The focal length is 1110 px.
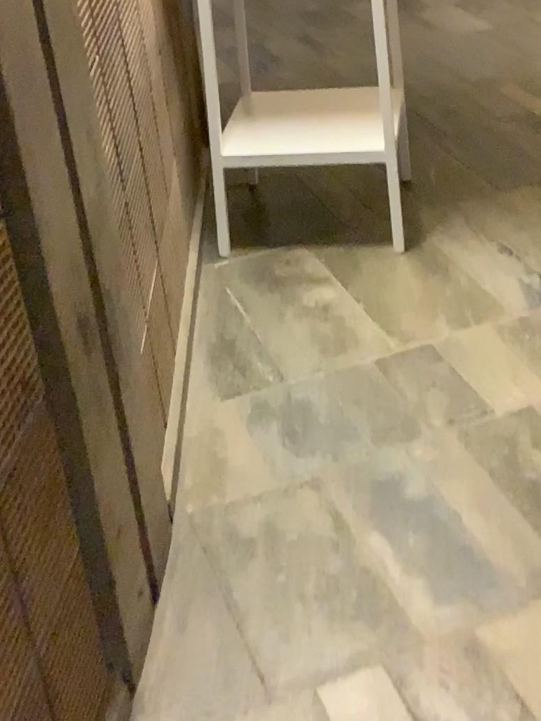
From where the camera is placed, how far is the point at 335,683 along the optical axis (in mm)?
1714

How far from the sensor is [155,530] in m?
2.02

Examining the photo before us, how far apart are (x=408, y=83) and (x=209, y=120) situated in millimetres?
1324

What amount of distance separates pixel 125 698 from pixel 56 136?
0.81m

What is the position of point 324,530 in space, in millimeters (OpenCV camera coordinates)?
(96, 299, 1998)

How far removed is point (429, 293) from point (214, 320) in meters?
0.52

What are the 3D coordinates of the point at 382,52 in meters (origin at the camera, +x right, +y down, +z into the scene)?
(0.29, -0.81, 2.87)

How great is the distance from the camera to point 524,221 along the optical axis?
2909mm

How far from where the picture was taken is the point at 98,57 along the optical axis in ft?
5.99

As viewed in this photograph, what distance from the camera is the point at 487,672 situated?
66.9 inches

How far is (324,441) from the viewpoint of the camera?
7.27 feet

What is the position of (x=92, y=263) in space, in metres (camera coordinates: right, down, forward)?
(-0.25, -0.14, 1.61)

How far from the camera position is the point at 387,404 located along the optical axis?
229cm

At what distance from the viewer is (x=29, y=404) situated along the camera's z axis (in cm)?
137

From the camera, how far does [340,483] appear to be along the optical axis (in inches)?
82.7
